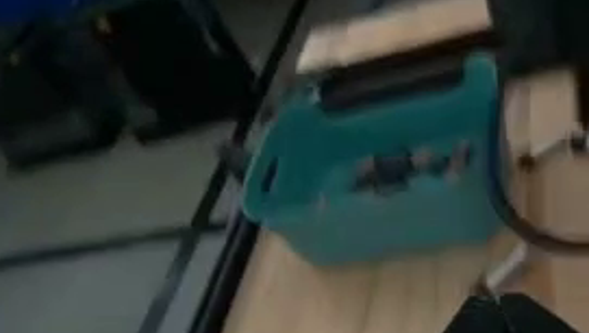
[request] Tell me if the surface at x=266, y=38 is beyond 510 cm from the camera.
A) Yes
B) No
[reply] B
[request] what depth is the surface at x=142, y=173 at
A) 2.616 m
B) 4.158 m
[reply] A
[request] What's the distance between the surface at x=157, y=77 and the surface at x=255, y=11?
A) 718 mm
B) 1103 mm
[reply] A
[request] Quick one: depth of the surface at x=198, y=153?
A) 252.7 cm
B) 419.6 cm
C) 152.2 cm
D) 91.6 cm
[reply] A
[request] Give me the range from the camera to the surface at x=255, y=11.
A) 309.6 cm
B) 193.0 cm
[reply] A
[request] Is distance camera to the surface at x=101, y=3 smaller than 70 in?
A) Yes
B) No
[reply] B
